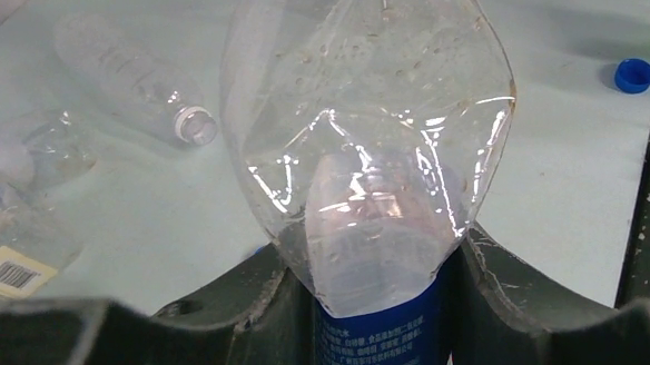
The bottle located at column 150, row 91 measures six centimetres across.
The distance separating the bottle located at column 150, row 91 and the round blue plastic cap located at column 636, row 71 is roughly forty-two centimetres.
The bottle located at column 150, row 91 lies at roughly forty centimetres from the camera.
